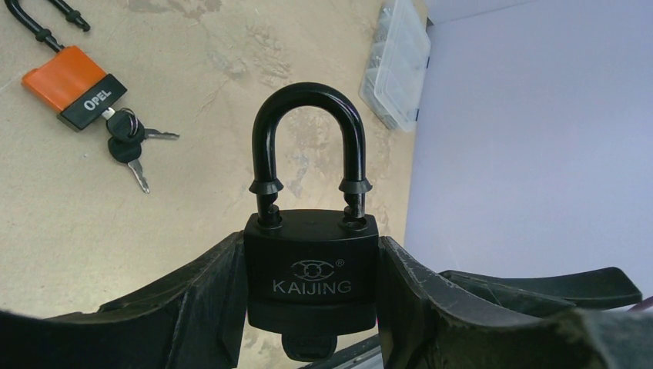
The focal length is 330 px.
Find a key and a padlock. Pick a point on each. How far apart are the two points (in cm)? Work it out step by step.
Key: at (125, 151), depth: about 26.0 cm
Padlock: at (311, 247), depth: about 12.1 cm
Difference in the image plane: about 16.4 cm
Depth difference = 26.0 - 12.1 = 13.9 cm
Distance = sqrt(difference in the image plane^2 + depth difference^2) = sqrt(16.4^2 + 13.9^2) = 21.5 cm
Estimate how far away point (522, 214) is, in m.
0.618
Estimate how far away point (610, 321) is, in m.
0.032
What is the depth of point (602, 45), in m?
0.588
